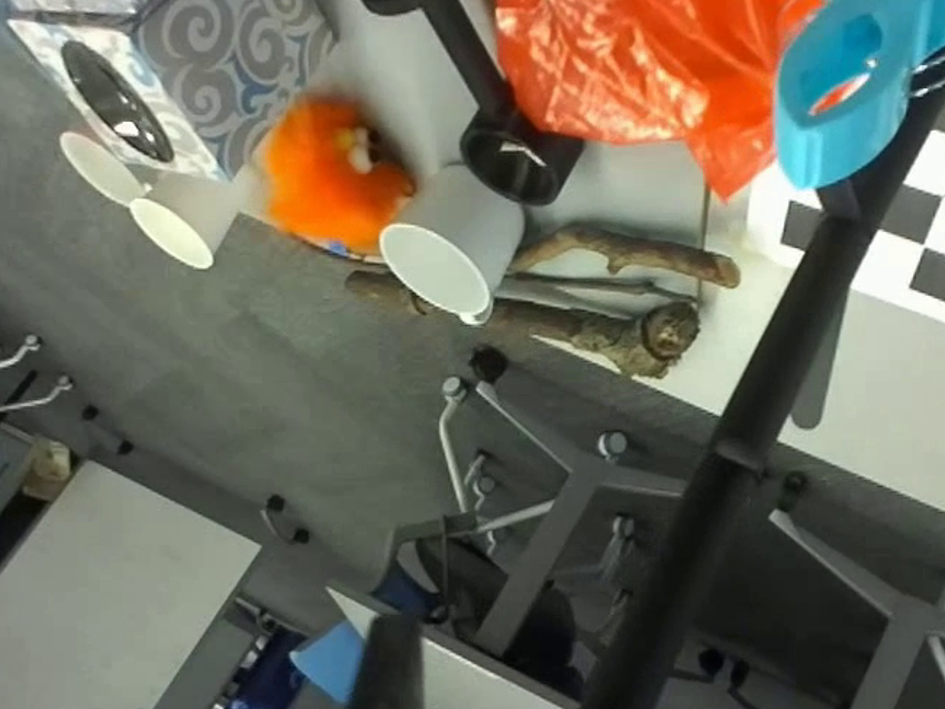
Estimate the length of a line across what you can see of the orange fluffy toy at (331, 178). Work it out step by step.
Real size ≈ 9.6 cm
Edge pixels: (297, 235), (366, 123)
Size in pixels = √((366 - 297)² + (235 - 123)²) = 132 px
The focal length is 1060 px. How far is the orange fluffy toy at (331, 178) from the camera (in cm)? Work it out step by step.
Depth = focal length · real size / size in pixels = 1060 · 9.6 / 132 = 77.1 cm
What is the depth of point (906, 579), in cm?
235.1
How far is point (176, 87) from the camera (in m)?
0.614
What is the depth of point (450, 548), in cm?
284.5
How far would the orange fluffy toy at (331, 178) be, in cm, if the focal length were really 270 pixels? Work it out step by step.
Depth = focal length · real size / size in pixels = 270 · 9.6 / 132 = 19.6 cm
